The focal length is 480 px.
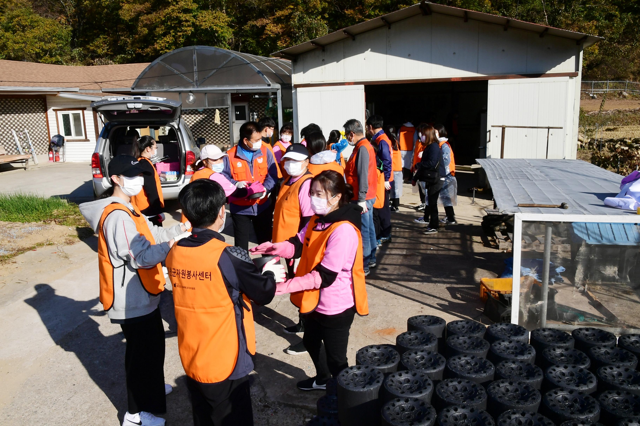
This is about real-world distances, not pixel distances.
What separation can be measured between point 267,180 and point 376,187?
4.66ft

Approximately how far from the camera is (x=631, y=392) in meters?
2.36

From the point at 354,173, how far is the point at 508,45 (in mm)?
6962

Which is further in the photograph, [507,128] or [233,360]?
[507,128]

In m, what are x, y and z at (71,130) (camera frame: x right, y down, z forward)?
(-10.58, -3.50, 20.48)

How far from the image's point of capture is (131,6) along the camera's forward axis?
3272cm

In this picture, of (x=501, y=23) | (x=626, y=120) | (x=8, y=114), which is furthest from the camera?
(x=626, y=120)

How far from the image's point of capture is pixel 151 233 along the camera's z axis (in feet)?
11.2

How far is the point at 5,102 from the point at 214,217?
20962mm

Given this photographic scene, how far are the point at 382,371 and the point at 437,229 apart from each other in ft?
18.5

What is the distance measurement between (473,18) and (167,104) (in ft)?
23.3

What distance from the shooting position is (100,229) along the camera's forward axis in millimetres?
2996

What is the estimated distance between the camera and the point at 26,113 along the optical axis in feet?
64.9

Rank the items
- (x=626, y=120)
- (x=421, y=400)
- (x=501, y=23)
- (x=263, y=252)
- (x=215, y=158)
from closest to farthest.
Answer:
1. (x=421, y=400)
2. (x=263, y=252)
3. (x=215, y=158)
4. (x=501, y=23)
5. (x=626, y=120)

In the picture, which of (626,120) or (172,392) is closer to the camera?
(172,392)

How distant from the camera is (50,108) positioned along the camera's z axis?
20.3 meters

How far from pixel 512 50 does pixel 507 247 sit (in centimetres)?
592

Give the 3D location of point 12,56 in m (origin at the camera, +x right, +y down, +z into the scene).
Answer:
(-21.59, -11.00, 33.78)

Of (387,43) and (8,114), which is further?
(8,114)

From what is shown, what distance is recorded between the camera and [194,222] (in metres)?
2.47

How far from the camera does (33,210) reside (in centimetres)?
912

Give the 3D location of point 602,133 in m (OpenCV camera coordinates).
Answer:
(12.92, -3.64, 22.03)

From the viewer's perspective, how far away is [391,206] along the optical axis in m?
9.99
